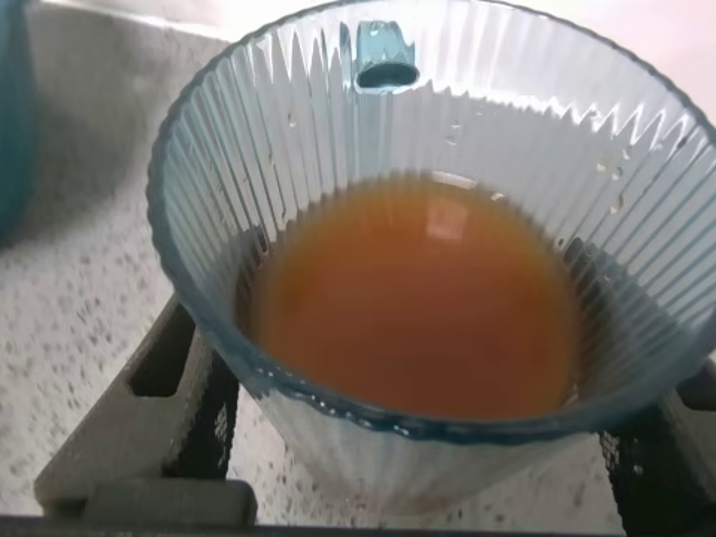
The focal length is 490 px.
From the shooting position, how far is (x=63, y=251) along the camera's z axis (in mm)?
225

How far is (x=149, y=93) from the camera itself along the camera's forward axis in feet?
0.943

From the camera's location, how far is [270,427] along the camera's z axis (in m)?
0.179

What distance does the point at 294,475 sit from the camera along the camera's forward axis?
0.171 m

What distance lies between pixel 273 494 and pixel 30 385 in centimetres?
10.6

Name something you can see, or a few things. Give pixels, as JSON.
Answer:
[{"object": "cup", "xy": [642, 179]}]

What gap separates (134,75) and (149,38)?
4.0 cm

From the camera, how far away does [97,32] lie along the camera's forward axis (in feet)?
1.057

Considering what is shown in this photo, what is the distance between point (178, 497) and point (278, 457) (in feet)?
0.389

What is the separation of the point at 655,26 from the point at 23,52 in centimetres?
28.6

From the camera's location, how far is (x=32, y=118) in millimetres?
223

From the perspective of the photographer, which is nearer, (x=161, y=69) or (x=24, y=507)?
(x=24, y=507)

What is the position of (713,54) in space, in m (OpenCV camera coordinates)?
(0.172, -0.103, 0.229)

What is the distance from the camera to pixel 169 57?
30.6 cm

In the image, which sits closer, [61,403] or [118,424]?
[118,424]

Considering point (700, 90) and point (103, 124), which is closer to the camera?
point (700, 90)

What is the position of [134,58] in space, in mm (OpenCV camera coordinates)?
(-140, -131, 306)

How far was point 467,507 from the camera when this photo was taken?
16.5cm
